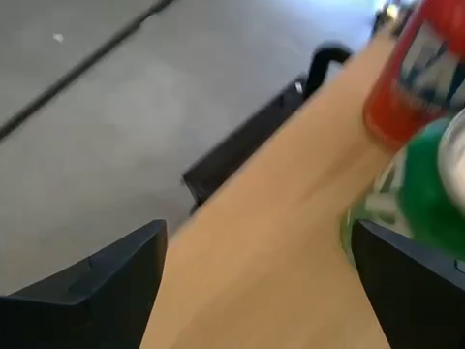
Query: If pixels are streamed from the bottom row upward, does the green Sprite can seen at (450, 193) arrive before the red Fanta can seen at (461, 58)?
Result: yes
Query: Turning the image 90 degrees clockwise, in which half would the green Sprite can seen at (450, 193) land, top or bottom?
Result: bottom
